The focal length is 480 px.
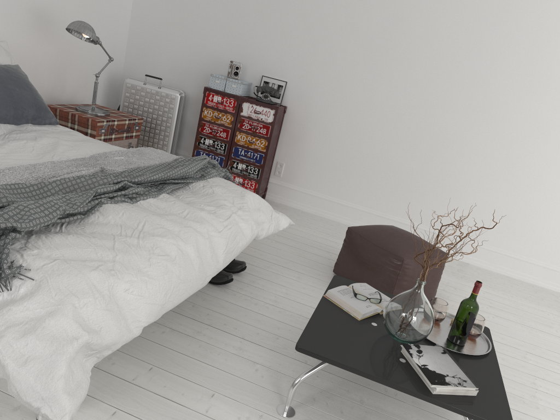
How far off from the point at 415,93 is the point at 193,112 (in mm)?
2174

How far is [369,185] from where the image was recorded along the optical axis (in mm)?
4561

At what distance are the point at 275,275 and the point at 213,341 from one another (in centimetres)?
94

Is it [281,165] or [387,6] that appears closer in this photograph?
[387,6]

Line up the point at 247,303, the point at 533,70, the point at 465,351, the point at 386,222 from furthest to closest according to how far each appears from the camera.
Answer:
1. the point at 386,222
2. the point at 533,70
3. the point at 247,303
4. the point at 465,351

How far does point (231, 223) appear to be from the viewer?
8.27 feet

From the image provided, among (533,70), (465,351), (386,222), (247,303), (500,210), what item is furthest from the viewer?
(386,222)

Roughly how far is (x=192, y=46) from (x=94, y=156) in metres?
2.46

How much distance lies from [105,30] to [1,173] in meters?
2.95

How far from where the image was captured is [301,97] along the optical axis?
4573 millimetres

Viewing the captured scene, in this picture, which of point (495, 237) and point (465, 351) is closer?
point (465, 351)

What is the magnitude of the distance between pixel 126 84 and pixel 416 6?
2763mm

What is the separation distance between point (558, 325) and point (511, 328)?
532 millimetres

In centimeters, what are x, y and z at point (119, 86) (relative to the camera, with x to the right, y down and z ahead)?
(-168, -130, 508)

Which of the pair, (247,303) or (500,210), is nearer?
(247,303)

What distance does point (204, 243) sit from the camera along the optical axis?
223cm

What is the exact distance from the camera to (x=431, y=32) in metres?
4.13

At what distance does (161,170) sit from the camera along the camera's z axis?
2816 mm

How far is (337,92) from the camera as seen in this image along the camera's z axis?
14.7ft

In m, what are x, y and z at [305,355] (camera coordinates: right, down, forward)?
(0.12, 0.71, 2.38)

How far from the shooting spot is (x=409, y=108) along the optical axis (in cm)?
432

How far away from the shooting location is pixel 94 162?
2575 mm

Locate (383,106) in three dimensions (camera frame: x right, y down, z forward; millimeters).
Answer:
(935, -935, 4375)
